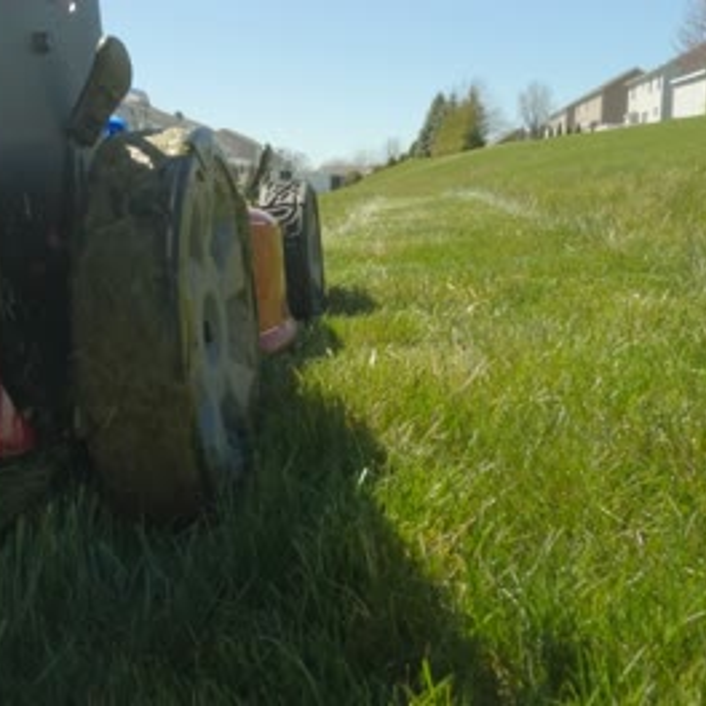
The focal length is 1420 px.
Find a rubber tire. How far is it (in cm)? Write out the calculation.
Position in the image: (164, 324)
Opposite edges: (159, 132), (169, 520)
Span in the image = √((169 - 159)² + (520 - 132)²) = 388 px
Physical span ≈ 21.4 cm
Distance = focal length · physical span / span in the image = 1420 · 21.4 / 388 = 78.3 cm
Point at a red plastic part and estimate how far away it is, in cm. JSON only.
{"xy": [1, 421], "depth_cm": 76.8}
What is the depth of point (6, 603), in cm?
75.9
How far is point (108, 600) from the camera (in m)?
0.771
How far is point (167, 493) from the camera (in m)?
0.796
